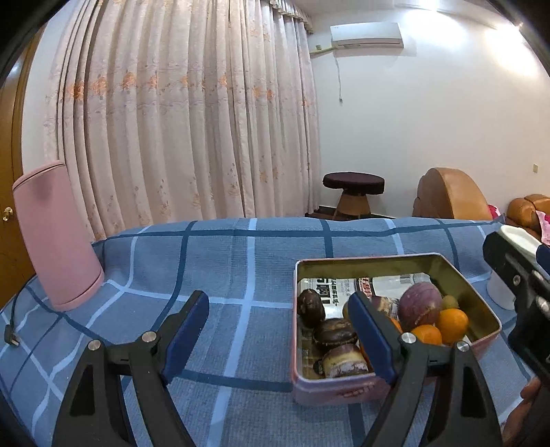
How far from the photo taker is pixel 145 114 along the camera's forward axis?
0.768 meters

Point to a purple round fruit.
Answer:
[419,306]

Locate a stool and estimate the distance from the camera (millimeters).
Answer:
[353,193], 1884 millimeters

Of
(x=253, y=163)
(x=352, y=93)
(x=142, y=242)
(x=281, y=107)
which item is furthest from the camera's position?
(x=352, y=93)

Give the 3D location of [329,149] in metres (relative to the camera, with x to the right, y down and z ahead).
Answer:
(0.625, -1.028, 2.298)

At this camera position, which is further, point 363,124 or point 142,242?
point 363,124

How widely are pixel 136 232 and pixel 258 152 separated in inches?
53.78

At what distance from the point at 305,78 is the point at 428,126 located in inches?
55.83

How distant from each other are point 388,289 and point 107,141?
1.068 meters

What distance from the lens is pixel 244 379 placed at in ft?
0.489

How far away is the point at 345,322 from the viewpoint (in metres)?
0.171

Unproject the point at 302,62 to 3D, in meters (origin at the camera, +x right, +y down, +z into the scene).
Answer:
(0.272, -1.864, 1.681)

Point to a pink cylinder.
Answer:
[57,237]

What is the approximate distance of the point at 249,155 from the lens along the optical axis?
1399 mm

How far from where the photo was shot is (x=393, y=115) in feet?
5.755

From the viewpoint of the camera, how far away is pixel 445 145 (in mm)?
1570

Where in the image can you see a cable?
(12, 339)

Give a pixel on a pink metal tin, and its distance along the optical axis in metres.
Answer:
(330,390), 0.107 metres

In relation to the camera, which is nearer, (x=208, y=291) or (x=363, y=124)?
(x=208, y=291)

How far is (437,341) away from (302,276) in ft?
0.551

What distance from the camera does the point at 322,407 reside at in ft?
0.399

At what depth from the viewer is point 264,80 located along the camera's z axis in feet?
4.381
